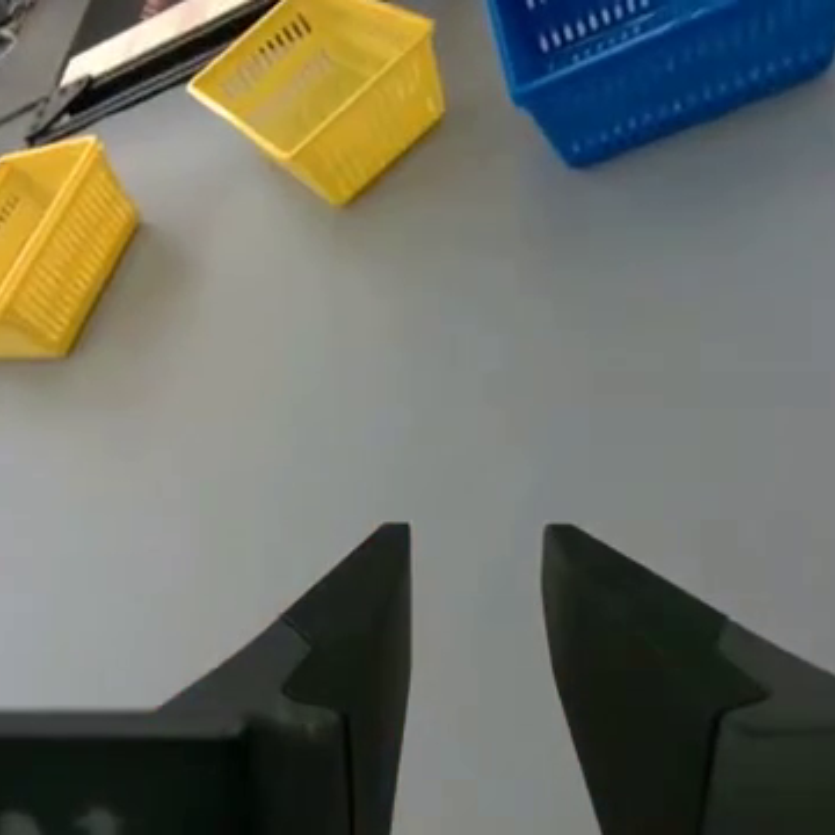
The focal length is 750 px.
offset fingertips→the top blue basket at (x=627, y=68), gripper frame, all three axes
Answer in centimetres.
right by 8.4 centimeters, up by 9.1 centimeters and forward by 26.3 centimeters
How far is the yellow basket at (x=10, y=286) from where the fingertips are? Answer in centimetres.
44.3 centimeters
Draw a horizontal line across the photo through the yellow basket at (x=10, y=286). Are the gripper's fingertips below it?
yes
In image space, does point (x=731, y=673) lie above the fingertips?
no
